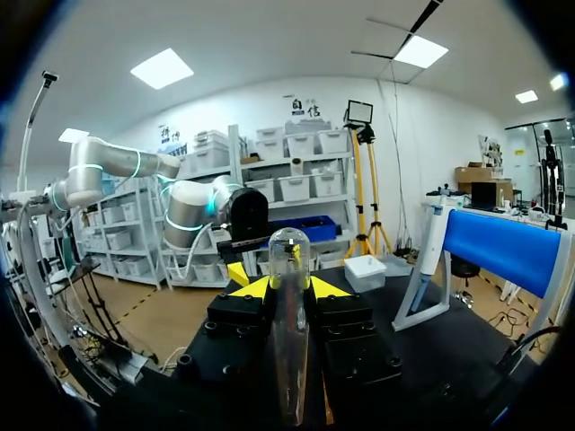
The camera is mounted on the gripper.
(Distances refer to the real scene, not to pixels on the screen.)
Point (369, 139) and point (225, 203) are 1.85 meters apart.
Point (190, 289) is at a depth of 2.01 meters.
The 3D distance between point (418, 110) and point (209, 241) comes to 3.50 meters.
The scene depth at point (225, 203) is 0.39 meters.
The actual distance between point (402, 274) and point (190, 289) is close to 2.37 meters.
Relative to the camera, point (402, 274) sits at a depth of 0.51 meters.
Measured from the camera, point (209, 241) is 1.99 meters away.
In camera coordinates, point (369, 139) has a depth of 1.79 meters.
